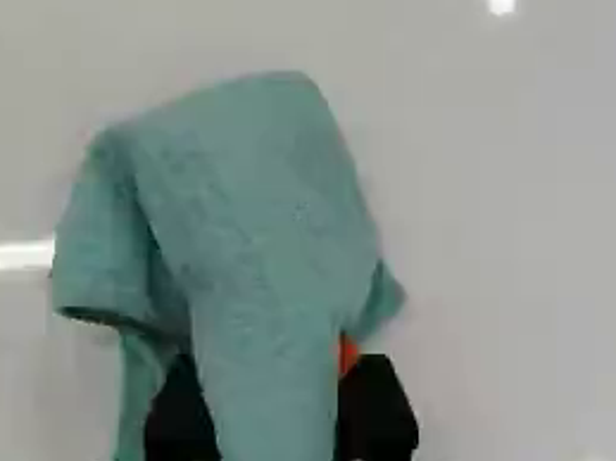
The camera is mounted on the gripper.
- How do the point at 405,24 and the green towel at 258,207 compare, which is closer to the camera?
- the green towel at 258,207
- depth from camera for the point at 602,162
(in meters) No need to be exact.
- 0.23 meters
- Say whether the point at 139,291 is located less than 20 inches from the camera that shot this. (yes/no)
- yes
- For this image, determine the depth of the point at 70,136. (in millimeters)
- 208 millimeters
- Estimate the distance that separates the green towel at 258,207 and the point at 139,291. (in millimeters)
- 48 millimeters
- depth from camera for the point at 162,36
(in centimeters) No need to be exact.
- 22 centimeters
